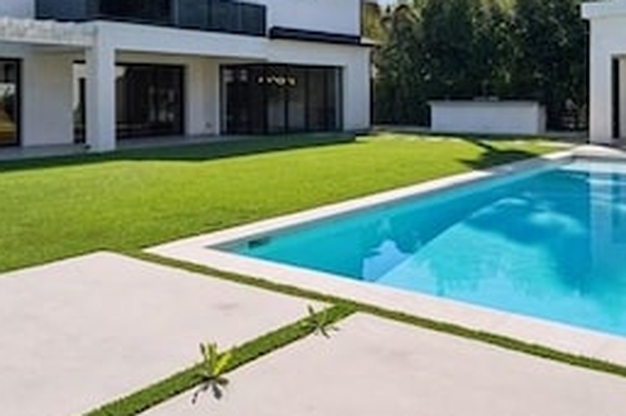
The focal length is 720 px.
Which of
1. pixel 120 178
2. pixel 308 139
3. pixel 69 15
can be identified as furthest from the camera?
pixel 308 139

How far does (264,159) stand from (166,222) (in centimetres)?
750

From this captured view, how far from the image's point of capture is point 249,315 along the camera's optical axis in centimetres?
557

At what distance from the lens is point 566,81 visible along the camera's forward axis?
24384 millimetres

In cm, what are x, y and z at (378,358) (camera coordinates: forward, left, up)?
(473, -41, -92)

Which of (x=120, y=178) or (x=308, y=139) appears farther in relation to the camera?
(x=308, y=139)

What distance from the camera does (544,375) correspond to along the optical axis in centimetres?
444

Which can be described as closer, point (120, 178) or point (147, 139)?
point (120, 178)

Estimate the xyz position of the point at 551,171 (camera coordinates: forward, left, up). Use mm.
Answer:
(15915, -5182, 870)

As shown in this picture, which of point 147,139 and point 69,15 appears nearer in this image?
point 69,15

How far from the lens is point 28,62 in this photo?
1898 centimetres

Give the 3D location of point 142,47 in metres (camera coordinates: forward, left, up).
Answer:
(18.62, 4.53, 4.29)

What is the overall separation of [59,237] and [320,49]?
58.7 ft

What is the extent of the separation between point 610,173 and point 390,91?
46.4 feet

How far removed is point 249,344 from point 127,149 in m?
14.5

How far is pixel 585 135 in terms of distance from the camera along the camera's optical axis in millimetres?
23041

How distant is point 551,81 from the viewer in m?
24.6

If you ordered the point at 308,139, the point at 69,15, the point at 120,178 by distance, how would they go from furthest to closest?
the point at 308,139
the point at 69,15
the point at 120,178

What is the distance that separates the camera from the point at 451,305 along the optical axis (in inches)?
233

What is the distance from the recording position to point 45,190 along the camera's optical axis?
11504mm

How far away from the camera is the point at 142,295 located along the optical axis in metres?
6.06

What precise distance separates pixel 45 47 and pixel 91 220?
1176 cm

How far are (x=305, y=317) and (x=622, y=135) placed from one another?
1920cm
